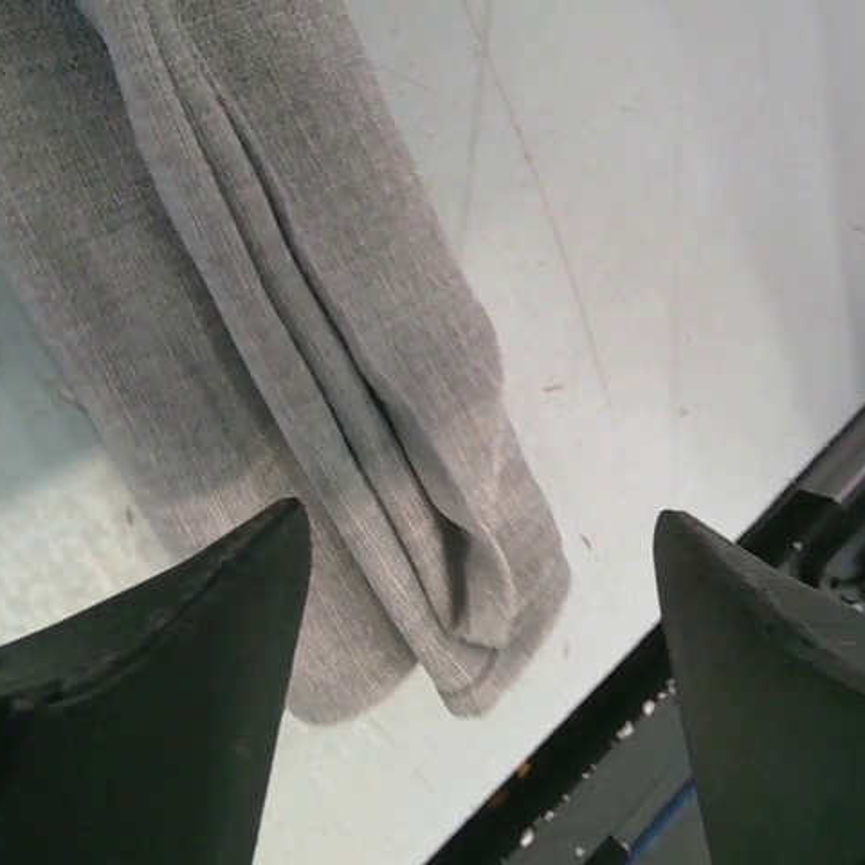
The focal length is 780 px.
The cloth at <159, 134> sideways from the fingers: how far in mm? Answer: left: 62 mm
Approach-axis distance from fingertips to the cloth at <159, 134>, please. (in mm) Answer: about 59 mm
